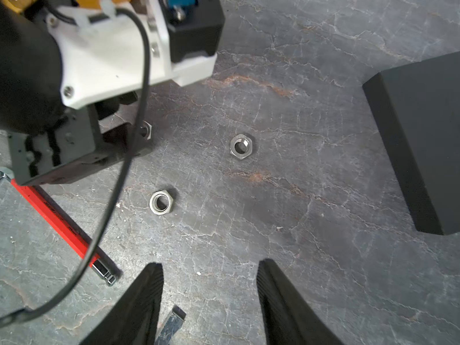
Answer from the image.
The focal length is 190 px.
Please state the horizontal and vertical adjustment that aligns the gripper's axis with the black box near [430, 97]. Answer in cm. 22.4 to the right / 5.9 up
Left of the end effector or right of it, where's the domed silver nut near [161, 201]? left
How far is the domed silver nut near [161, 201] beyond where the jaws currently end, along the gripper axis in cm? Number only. 11.2
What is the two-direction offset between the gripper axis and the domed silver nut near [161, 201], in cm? 5.5 to the left / 3.8 down
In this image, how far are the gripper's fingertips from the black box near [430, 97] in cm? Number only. 27.4
